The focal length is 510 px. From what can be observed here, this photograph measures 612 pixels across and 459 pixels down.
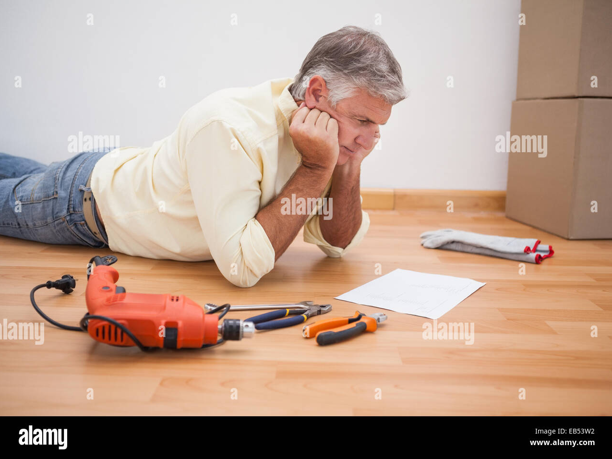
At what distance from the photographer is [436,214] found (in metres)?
2.39

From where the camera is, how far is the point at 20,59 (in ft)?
7.62

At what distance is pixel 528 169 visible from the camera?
2184mm

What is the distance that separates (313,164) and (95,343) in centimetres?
64

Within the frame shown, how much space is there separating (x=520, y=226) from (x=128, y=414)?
1.90 meters

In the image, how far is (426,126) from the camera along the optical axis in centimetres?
239

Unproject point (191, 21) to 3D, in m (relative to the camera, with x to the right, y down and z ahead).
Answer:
(-0.52, -0.94, 2.29)

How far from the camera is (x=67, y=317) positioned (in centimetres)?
105

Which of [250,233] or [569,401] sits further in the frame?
[250,233]

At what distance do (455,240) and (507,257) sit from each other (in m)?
0.18

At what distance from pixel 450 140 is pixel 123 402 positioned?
2.02 metres

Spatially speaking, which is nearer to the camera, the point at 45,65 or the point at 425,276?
the point at 425,276

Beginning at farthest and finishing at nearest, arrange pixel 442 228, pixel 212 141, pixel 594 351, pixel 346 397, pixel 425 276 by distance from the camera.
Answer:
pixel 442 228, pixel 425 276, pixel 212 141, pixel 594 351, pixel 346 397

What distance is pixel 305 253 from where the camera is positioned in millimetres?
1666

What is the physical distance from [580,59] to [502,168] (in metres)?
0.68

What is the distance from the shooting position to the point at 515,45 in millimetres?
2294

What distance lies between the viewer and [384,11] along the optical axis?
7.45ft

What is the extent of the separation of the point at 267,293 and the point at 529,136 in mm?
1505

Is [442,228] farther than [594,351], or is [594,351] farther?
[442,228]

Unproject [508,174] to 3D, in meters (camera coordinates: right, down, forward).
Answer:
(0.94, -0.26, 2.34)

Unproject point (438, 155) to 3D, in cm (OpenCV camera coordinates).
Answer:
(63, -35, 242)

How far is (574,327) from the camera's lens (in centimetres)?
106

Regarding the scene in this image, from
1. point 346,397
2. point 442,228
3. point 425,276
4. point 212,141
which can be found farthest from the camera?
point 442,228
